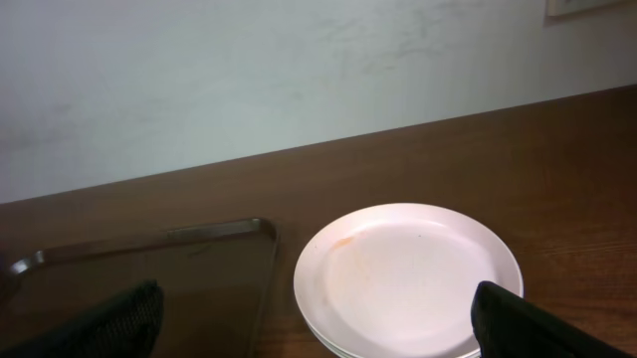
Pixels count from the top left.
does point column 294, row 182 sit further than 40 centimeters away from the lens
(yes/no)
Yes
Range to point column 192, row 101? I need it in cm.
About 60.3 centimeters
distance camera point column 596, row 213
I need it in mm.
About 321 millimeters
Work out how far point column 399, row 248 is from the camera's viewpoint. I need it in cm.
About 33.2 centimeters
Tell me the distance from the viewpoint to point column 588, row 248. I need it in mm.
About 289 millimeters
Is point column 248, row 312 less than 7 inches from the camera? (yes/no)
No
